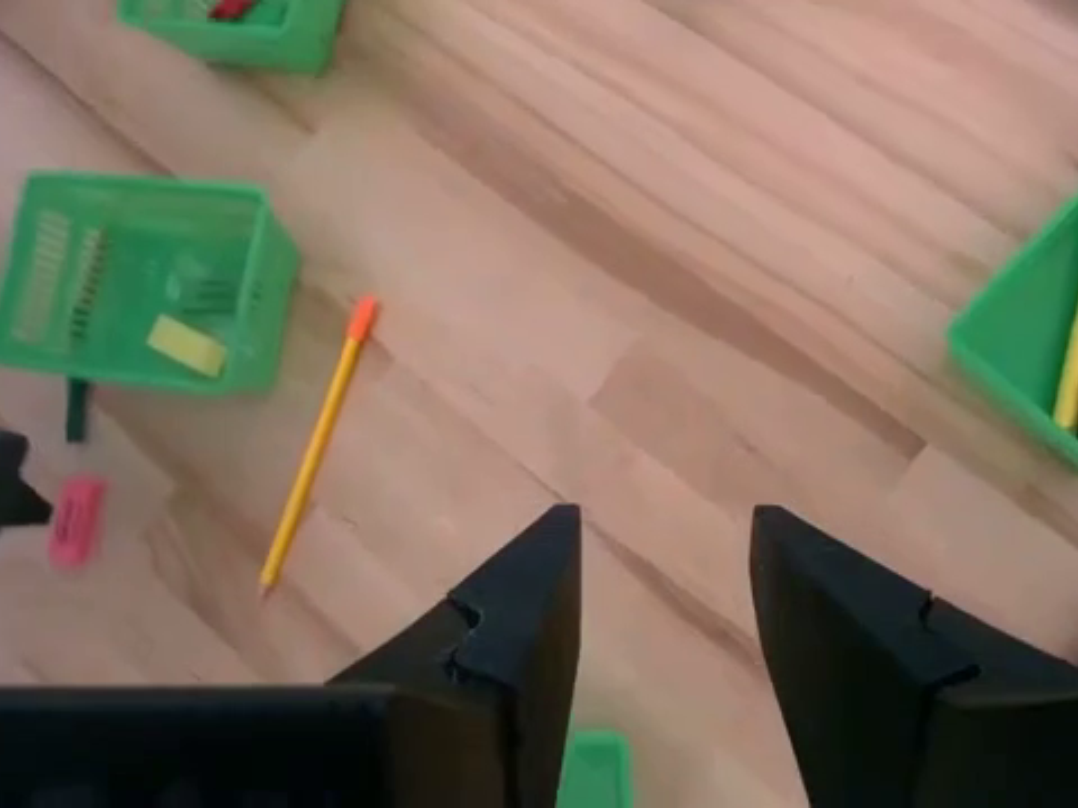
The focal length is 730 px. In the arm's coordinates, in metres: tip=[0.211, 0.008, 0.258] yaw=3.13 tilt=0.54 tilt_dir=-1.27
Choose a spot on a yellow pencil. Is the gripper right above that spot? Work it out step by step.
Yellow pencil: pixel (364, 317)
Where the gripper would land: (720, 525)
Offset right in the image ~ -0.199 m
Offset up in the image ~ 0.118 m
Image right, in the arm's axes = (cos(yaw), sin(yaw)) = (cos(3.13), sin(3.13)) = (-1.000, 0.012)
Image up, in the arm's axes = (-sin(yaw), cos(yaw)) = (-0.012, -1.000)
Move = offset right * image right + offset up * image up = -0.199 * (-1.000, 0.012) + 0.118 * (-0.012, -1.000) = (0.198, -0.120) m
Goal = tip + move = (0.211, 0.008) + (0.198, -0.120) = (0.409, -0.112) m
Length of the move = sqrt(0.198**2 + (-0.120)**2) = 0.232 m
Lined up (within 0.02 m)? 0.232 >= 0.02, so no
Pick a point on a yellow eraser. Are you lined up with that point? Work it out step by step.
Yellow eraser: pixel (174, 340)
Where the gripper would land: (720, 525)
Offset right in the image ~ -0.318 m
Offset up in the image ~ 0.107 m
Image right, in the arm's axes = (cos(yaw), sin(yaw)) = (cos(3.13), sin(3.13)) = (-1.000, 0.012)
Image up, in the arm's axes = (-sin(yaw), cos(yaw)) = (-0.012, -1.000)
Move = offset right * image right + offset up * image up = -0.318 * (-1.000, 0.012) + 0.107 * (-0.012, -1.000) = (0.317, -0.111) m
Goal = tip + move = (0.211, 0.008) + (0.317, -0.111) = (0.528, -0.103) m
Length of the move = sqrt(0.317**2 + (-0.111)**2) = 0.336 m
Lined up (within 0.02 m)? 0.336 >= 0.02, so no
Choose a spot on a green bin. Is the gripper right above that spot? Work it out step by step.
Green bin: pixel (279, 37)
Where the gripper would land: (720, 525)
Offset right in the image ~ -0.234 m
Offset up in the image ~ 0.266 m
Image right, in the arm's axes = (cos(yaw), sin(yaw)) = (cos(3.13), sin(3.13)) = (-1.000, 0.012)
Image up, in the arm's axes = (-sin(yaw), cos(yaw)) = (-0.012, -1.000)
Move = offset right * image right + offset up * image up = -0.234 * (-1.000, 0.012) + 0.266 * (-0.012, -1.000) = (0.231, -0.269) m
Goal = tip + move = (0.211, 0.008) + (0.231, -0.269) = (0.442, -0.261) m
Length of the move = sqrt(0.231**2 + (-0.269)**2) = 0.355 m
Lined up (within 0.02 m)? 0.355 >= 0.02, so no
